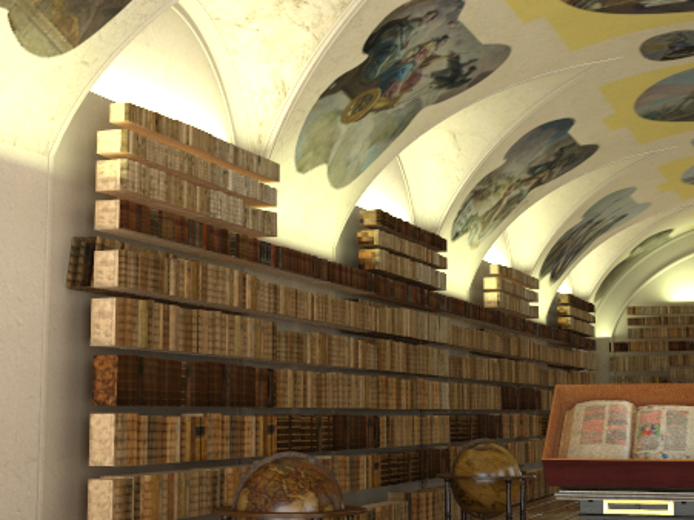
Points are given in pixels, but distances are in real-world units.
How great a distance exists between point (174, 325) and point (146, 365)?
0.77 metres

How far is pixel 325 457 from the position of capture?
1851 cm

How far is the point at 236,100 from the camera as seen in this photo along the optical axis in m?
17.1

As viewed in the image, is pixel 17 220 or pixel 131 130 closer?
pixel 17 220

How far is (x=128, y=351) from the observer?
570 inches

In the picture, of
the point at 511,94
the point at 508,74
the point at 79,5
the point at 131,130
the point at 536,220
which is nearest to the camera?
the point at 79,5

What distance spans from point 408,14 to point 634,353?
2553 cm

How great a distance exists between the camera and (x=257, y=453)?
629 inches

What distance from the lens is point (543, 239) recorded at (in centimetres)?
3155

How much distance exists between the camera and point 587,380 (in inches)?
1464

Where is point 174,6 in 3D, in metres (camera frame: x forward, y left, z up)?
(15.76, 2.01, 2.95)

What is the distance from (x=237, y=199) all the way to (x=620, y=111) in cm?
1135

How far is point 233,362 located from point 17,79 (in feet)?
19.3

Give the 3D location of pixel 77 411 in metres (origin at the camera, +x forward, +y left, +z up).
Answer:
(13.47, 2.65, -1.49)

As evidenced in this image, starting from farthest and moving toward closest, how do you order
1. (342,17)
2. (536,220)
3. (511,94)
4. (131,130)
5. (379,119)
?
(536,220), (511,94), (379,119), (342,17), (131,130)

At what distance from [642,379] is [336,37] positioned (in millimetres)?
25567

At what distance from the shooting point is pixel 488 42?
1905 centimetres

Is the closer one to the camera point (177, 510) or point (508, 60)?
point (177, 510)

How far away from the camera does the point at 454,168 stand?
24.0 m

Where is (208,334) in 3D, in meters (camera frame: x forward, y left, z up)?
(14.88, 1.51, -0.81)

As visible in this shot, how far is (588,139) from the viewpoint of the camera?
2613 cm

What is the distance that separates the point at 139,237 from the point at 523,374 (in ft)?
56.4

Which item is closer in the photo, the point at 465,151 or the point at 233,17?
the point at 233,17
